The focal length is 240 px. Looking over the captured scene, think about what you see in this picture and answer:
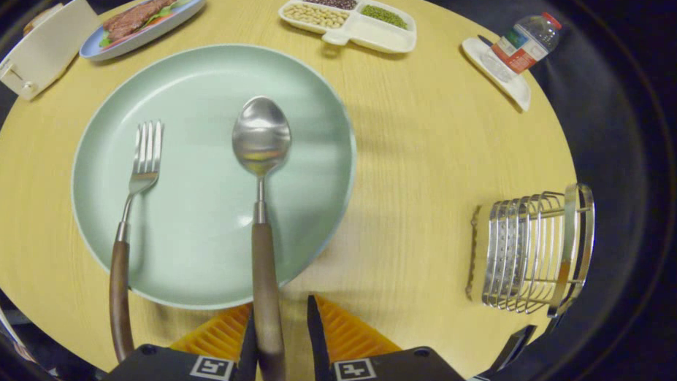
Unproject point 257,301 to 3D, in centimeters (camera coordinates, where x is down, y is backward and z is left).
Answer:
(6.3, -9.9, 3.8)

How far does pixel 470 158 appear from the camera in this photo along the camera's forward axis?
0.661 feet

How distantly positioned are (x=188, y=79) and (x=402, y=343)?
1.029ft

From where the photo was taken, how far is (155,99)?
140mm

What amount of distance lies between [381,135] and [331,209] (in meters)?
0.09

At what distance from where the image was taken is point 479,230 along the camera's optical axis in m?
0.17

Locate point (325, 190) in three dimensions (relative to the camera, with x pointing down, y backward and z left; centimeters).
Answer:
(0.0, -14.9, 0.8)

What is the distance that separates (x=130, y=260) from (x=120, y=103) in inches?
5.81

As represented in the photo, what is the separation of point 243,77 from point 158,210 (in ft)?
0.45

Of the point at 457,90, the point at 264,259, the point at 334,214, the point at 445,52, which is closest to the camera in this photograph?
the point at 264,259

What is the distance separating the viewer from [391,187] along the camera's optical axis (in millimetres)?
175

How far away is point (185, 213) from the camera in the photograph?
132 mm

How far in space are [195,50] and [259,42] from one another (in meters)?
0.08

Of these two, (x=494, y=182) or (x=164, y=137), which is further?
(x=494, y=182)

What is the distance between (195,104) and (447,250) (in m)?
0.24

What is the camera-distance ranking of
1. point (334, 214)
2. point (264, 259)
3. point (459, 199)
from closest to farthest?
point (264, 259)
point (334, 214)
point (459, 199)

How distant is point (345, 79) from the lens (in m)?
0.19

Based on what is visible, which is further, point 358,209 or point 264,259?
point 358,209

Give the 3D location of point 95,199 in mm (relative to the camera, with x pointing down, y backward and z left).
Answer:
(5, -103, 179)

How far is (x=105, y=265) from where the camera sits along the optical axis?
0.08m

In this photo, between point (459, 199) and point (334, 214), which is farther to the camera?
point (459, 199)

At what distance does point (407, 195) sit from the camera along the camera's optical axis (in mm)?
177

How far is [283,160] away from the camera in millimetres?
152
